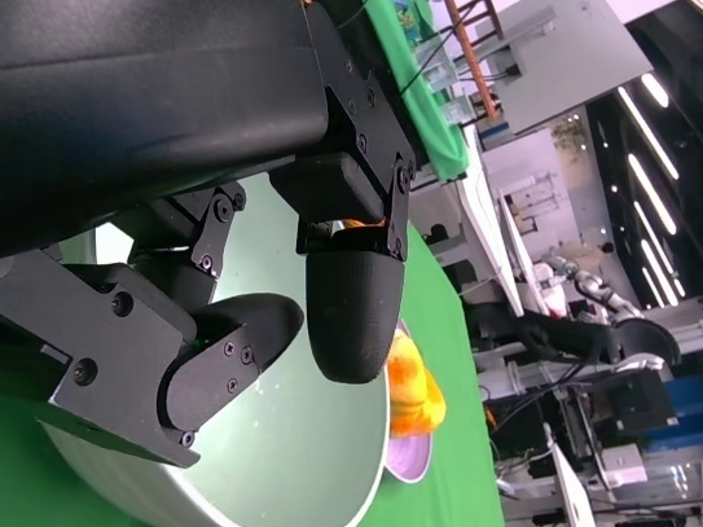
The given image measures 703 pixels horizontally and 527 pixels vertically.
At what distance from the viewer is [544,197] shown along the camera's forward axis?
4.95 meters

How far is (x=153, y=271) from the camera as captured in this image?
0.13 metres

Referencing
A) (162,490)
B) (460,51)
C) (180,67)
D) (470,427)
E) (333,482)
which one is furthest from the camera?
(460,51)

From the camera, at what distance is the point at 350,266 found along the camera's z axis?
0.14 meters

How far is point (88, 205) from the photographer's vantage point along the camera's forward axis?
0.06 metres

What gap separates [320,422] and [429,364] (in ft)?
1.53

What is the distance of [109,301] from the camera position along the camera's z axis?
8.4 cm

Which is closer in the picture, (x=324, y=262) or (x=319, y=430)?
(x=324, y=262)

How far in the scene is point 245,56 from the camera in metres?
0.08

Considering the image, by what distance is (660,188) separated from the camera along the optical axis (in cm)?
485.4

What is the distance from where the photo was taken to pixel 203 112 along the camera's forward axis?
0.07 metres

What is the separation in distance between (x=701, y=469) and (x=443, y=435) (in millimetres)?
5387

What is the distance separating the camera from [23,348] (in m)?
0.07

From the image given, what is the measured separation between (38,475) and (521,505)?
6.434 ft

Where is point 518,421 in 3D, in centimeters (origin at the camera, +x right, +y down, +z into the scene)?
(109.8, 104.1, 333.1)

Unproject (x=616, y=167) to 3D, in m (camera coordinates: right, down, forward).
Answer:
(2.558, -0.923, 4.957)

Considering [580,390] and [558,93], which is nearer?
[558,93]

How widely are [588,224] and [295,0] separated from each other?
557.9 cm

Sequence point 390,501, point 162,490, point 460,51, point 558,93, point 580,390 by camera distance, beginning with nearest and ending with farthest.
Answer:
point 162,490 < point 390,501 < point 460,51 < point 558,93 < point 580,390

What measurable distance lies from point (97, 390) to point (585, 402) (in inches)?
154.73

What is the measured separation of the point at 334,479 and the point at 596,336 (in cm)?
198.5

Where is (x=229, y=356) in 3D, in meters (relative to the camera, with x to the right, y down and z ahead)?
(-0.027, 0.021, 0.113)

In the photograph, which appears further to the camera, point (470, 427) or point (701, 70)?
point (701, 70)
